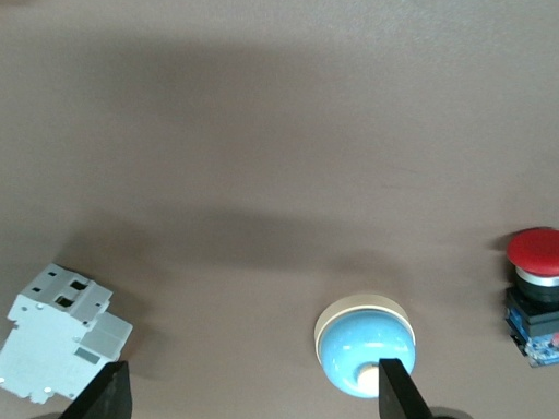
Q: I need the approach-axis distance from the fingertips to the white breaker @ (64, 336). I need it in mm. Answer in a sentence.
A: Counting only the direction the gripper points, the white breaker @ (64, 336) is ahead of the jaw tips by 79 mm.
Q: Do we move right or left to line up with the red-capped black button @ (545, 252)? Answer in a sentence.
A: Relative to the end effector, the red-capped black button @ (545, 252) falls on the right.
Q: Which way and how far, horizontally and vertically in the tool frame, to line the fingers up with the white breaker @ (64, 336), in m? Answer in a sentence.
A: To line the gripper up with the white breaker @ (64, 336) in its own frame, it should move 0.11 m left and 0.02 m down.
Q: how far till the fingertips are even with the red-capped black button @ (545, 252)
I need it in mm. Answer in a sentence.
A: Along the gripper's pointing direction, the red-capped black button @ (545, 252) lies ahead of the fingertips by 64 mm.
